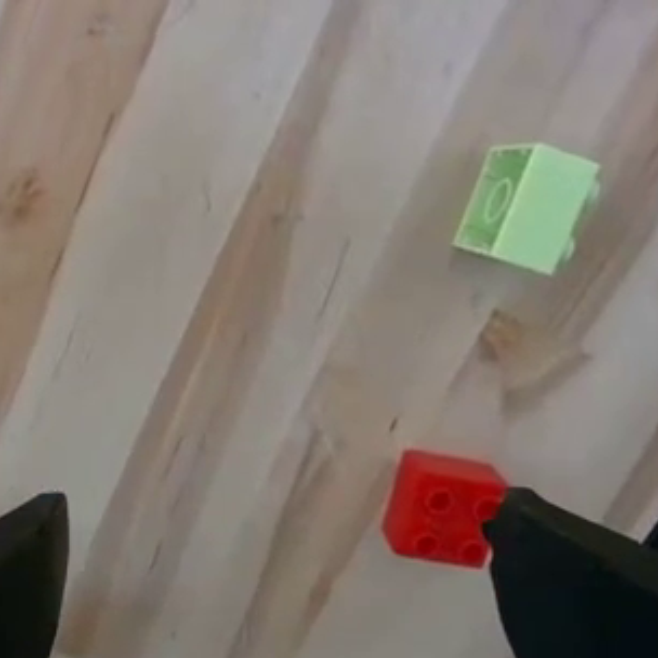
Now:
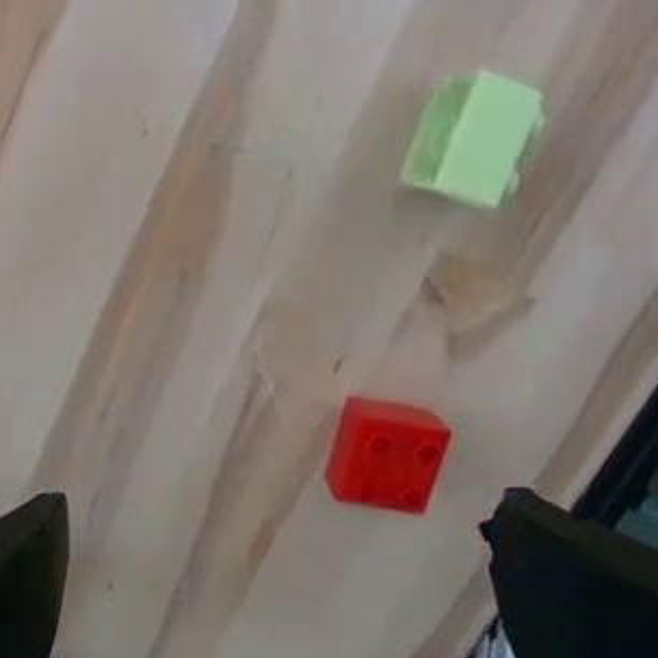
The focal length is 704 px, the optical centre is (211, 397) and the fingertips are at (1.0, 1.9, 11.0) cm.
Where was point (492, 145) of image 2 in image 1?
[548, 216]
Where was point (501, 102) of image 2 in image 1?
[555, 176]
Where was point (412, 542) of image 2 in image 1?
[470, 595]
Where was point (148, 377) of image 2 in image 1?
[209, 435]
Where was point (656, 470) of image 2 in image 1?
out of view
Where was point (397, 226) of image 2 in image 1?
[451, 287]
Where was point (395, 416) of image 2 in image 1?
[452, 471]
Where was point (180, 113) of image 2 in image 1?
[242, 189]
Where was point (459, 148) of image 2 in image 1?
[516, 218]
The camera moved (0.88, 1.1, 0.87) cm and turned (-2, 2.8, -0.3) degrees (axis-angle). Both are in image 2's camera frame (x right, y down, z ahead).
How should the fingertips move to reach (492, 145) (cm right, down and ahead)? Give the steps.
Match in image 1: (548, 216)
Lens distortion: small
With the camera's turn undone = (548, 216) rotated by (2, -2.8, 0.3) degrees = (511, 195)
Disparity in y = 195 - 145 = 50 px
Pixels from centre = 195 - 397 = -202 px
Depth = (focal length * move down - pixels from centre * move ahead) / disparity = (704 * 1.1 - (-202) * 0.87) / 50 = (774.4 - (-175.74)) / 50 = 950.14 / 50 = 19.0 cm
Right of the camera = (x - centre x) * depth / focal length = (492 - 211) * 19.0 / 704 = 7.6 cm
Down from the camera = (y - centre y) * depth / focal length = (145 - 397) * 19.0 / 704 = -6.8 cm
From the fingertips = (right, down, depth) - fingertips = (7.6, -6.8, 19.0) - (1.0, 1.9, 11.0) = (6.6, -8.7, 8.0) cm
Between the fingers? no
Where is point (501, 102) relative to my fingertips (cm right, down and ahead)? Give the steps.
Match in image 1: (555, 176)
Lens distortion: small
With the camera's turn undone = (555, 176) rotated by (2, -2.8, 0.3) degrees = (518, 156)
Disparity in y = 156 - 102 = 54 px
Pixels from centre = 156 - 397 = -241 px
Depth = (focal length * move down - pixels from centre * move ahead) / disparity = (704 * 1.1 - (-241) * 0.87) / 54 = (774.4 - (-209.67)) / 54 = 984.07 / 54 = 18.2 cm
Right of the camera = (x - centre x) * depth / focal length = (501 - 211) * 18.2 / 704 = 7.5 cm
Down from the camera = (y - centre y) * depth / focal length = (102 - 397) * 18.2 / 704 = -7.6 cm
From the fingertips = (right, down, depth) - fingertips = (7.5, -7.6, 18.2) - (1.0, 1.9, 11.0) = (6.5, -9.5, 7.2) cm
Between the fingers? no
